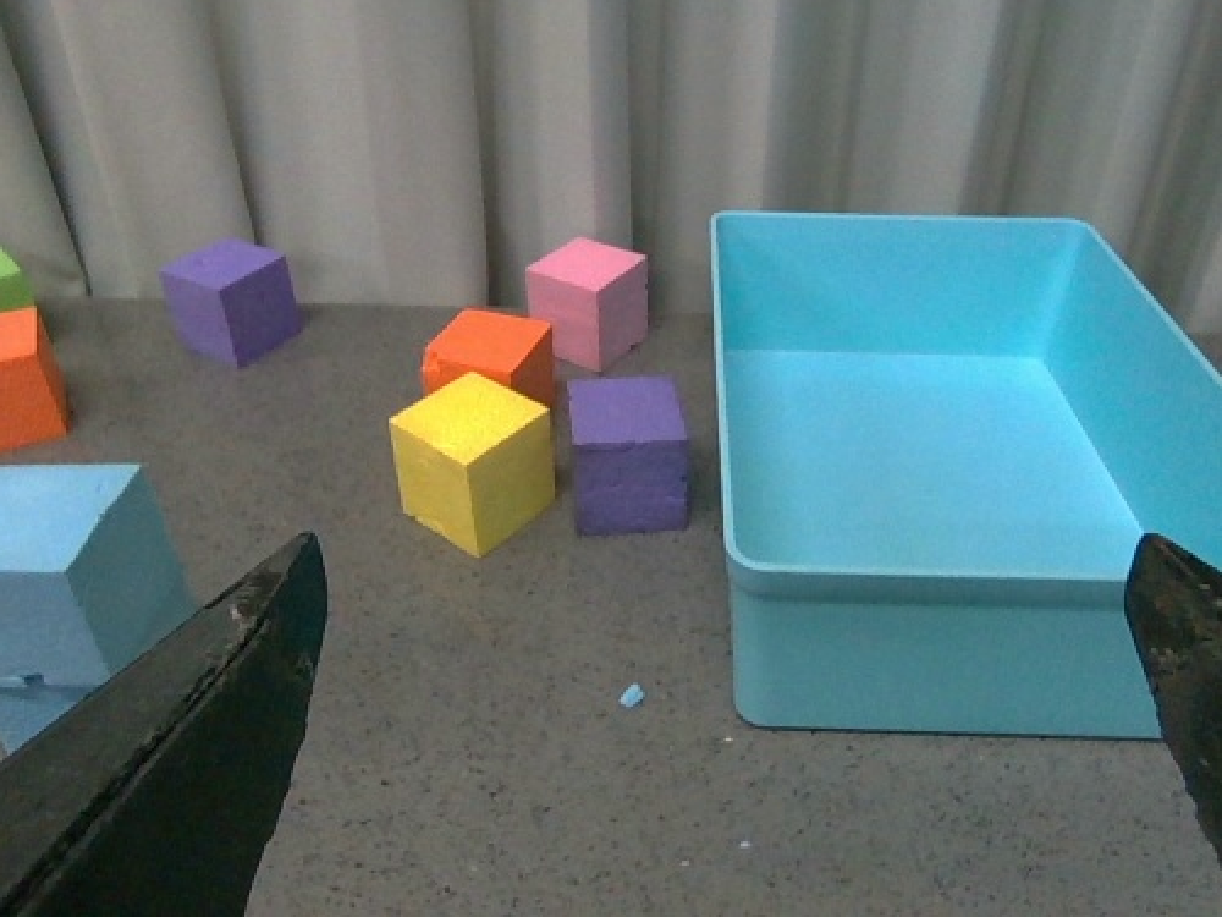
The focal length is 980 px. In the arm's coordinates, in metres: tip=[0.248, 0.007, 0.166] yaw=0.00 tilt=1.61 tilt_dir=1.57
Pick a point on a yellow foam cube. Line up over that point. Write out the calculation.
Yellow foam cube: pixel (470, 446)
Going straight down, the gripper lands: below the image
Offset right in the image ~ -0.090 m
Offset up in the image ~ 0.318 m
Image right, in the arm's axes = (cos(yaw), sin(yaw)) = (cos(0.00), sin(0.00)) = (1.000, 0.000)
Image up, in the arm's axes = (-sin(yaw), cos(yaw)) = (0.000, 1.000)
Move = offset right * image right + offset up * image up = -0.090 * (1.000, 0.000) + 0.318 * (0.000, 1.000) = (-0.090, 0.318) m
Goal = tip + move = (0.248, 0.007) + (-0.090, 0.318) = (0.158, 0.325) m
Length of the move = sqrt((-0.090)**2 + 0.318**2) = 0.330 m
Lined up to begin with (within 0.02 m)? 0.330 >= 0.02, so no
